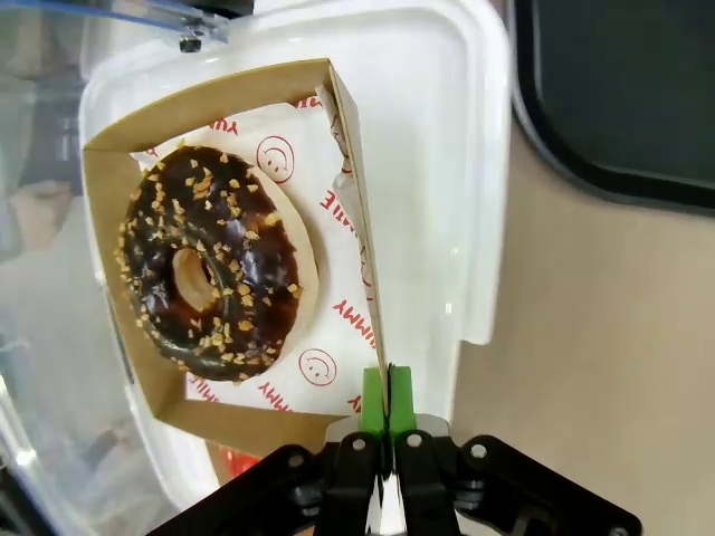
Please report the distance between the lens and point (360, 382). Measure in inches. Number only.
6.1
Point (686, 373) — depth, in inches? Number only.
7.0
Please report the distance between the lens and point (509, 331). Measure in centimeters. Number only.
21.2
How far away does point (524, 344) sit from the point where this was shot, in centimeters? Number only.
21.2
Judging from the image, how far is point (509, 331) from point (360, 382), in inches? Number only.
4.0
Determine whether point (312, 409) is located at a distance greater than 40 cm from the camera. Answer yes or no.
No
